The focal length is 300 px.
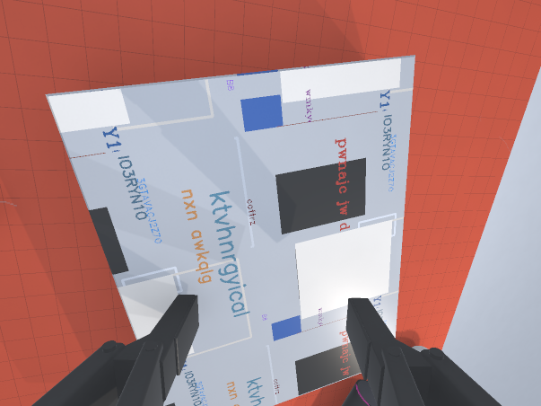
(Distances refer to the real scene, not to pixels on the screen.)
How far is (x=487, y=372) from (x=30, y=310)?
209.8cm

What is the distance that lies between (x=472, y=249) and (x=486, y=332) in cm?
160.0

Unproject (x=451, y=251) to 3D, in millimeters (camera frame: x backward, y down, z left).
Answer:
(-252, 41, -155)

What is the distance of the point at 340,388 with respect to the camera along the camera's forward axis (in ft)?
0.90

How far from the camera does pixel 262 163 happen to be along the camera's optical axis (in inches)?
5.31

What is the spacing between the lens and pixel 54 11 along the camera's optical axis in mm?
129

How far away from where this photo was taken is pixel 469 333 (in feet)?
4.63

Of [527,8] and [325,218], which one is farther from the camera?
[527,8]

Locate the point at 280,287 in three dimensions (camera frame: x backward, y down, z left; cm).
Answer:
(-16.2, 4.6, -0.6)

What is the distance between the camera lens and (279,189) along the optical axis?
142 millimetres

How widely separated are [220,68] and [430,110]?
141 mm

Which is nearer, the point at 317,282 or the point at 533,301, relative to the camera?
the point at 317,282

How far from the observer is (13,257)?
157mm

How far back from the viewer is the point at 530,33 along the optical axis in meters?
0.20

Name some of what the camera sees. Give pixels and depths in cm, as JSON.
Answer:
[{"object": "box", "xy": [249, 216], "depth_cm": 14.2}]

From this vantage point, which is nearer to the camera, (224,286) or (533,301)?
(224,286)

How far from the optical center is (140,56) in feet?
0.47

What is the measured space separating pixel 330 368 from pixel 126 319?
0.447 feet
